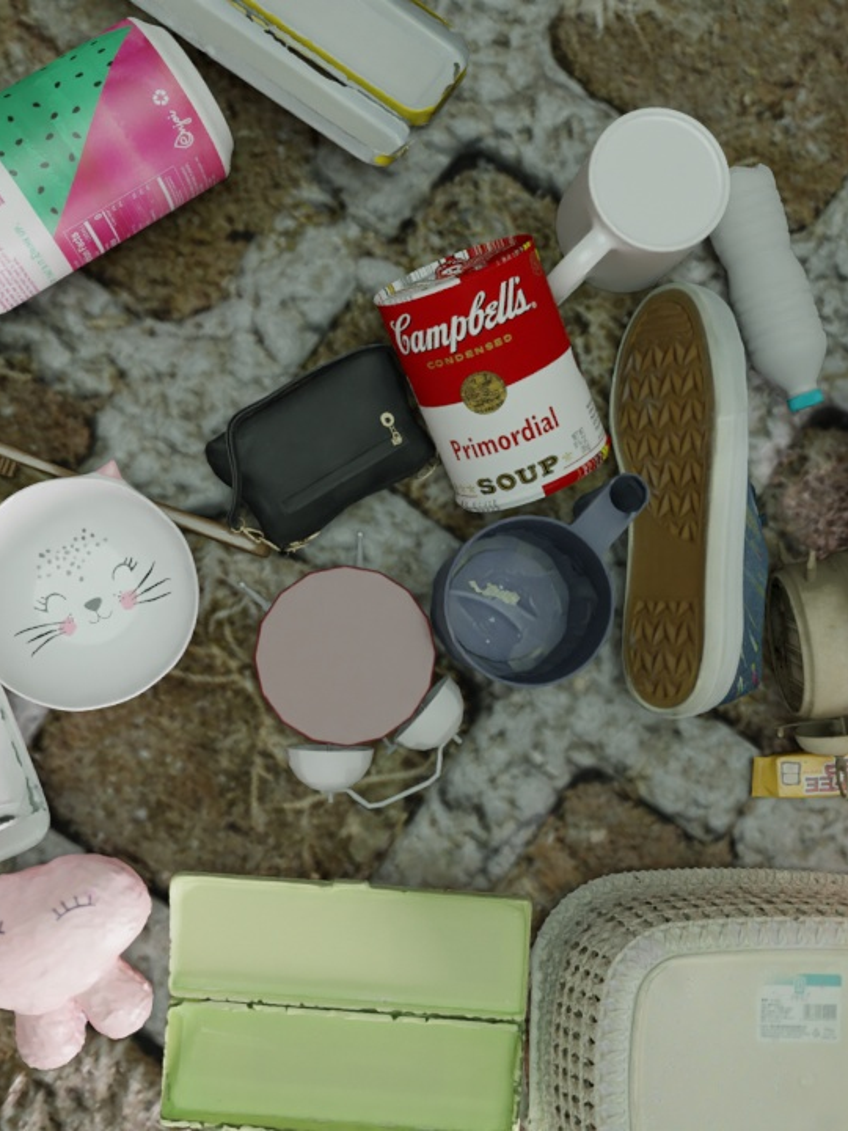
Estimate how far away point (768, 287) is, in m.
0.781
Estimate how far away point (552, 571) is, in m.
0.703
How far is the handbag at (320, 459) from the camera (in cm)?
75.5
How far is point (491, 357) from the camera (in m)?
0.695
